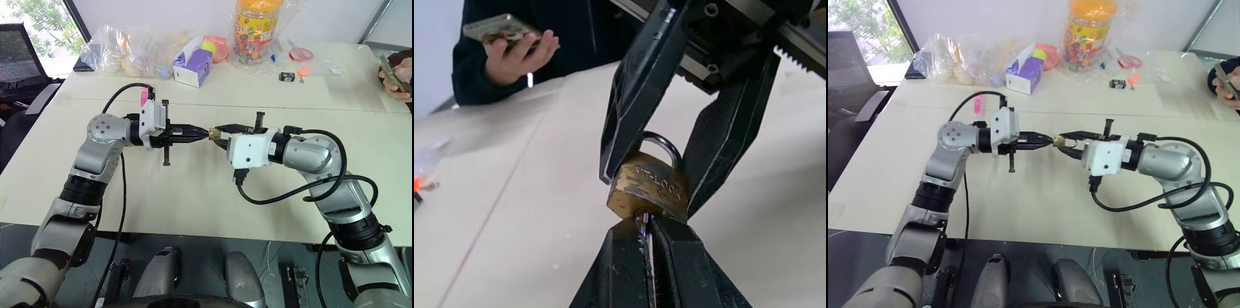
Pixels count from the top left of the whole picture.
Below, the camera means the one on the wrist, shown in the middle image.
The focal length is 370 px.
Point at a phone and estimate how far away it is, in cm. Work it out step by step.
Position in the image: (503, 26)
Edge pixels: (462, 31), (531, 26)
Size in pixels = √((531 − 462)² + (31 − 26)²) = 69 px
Physical size ≈ 9.3 cm
Depth = focal length × physical size / size in pixels = 370 × 9.3 / 69 = 49.9 cm
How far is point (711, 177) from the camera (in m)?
0.120
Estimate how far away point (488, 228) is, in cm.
37.2
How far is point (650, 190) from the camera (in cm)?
10.2
